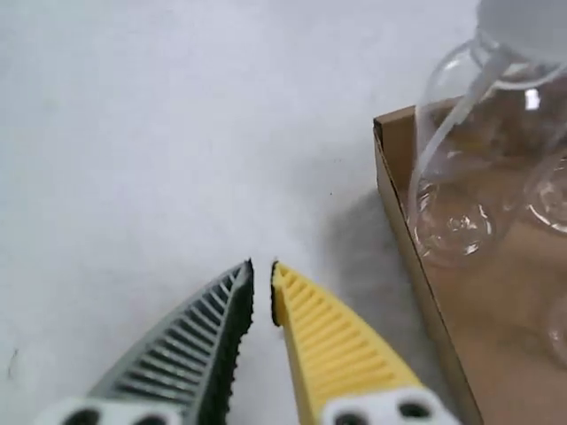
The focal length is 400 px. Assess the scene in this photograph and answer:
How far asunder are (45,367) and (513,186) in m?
0.24

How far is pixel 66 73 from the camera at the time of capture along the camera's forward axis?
31.6 centimetres

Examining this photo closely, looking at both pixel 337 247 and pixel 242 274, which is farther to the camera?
pixel 337 247

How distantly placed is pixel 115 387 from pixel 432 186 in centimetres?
16.2

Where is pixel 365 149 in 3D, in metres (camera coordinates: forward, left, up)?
(0.222, -0.045, 0.035)

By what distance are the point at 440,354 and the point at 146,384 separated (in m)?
0.11

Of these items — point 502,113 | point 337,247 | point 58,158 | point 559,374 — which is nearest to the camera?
point 502,113

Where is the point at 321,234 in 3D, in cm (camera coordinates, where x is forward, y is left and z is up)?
(20.2, -1.9, -1.1)

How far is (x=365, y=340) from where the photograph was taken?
9.7 cm

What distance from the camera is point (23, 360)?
0.667 ft

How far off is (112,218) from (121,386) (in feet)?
0.56

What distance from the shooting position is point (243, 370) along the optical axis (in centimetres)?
17.8

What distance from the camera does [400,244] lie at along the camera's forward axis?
178 millimetres

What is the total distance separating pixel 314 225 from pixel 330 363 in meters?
0.12

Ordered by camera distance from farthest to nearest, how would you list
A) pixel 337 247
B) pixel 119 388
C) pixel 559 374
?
pixel 337 247 → pixel 559 374 → pixel 119 388

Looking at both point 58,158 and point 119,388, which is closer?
point 119,388

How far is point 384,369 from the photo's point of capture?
8.8 cm

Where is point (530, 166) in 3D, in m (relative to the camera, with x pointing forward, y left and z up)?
(0.177, -0.109, 0.020)

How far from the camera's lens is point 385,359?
9.0 cm

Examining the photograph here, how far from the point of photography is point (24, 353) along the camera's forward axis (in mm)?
205

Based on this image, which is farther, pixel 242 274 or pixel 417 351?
pixel 417 351

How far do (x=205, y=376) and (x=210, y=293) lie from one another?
0.105 feet

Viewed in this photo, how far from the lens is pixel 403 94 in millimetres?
235
